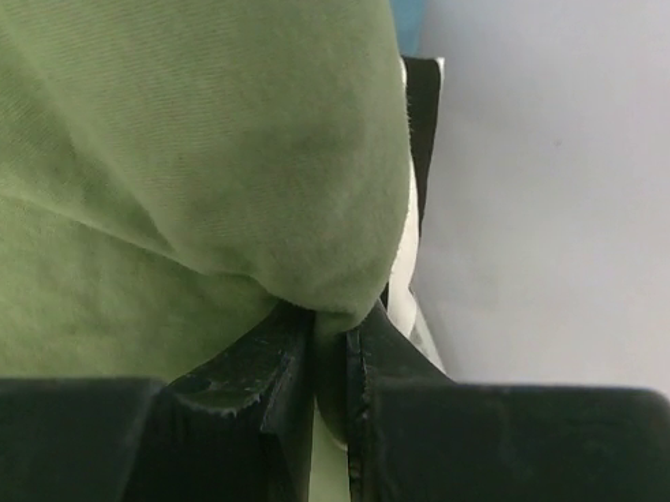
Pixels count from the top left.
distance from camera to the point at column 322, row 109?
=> Around 0.104 meters.
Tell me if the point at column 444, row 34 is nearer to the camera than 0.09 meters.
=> No.
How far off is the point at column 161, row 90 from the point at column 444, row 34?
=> Around 0.145 meters.
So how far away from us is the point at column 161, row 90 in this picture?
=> Around 0.102 meters.
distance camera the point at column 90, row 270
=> Around 0.129 meters.
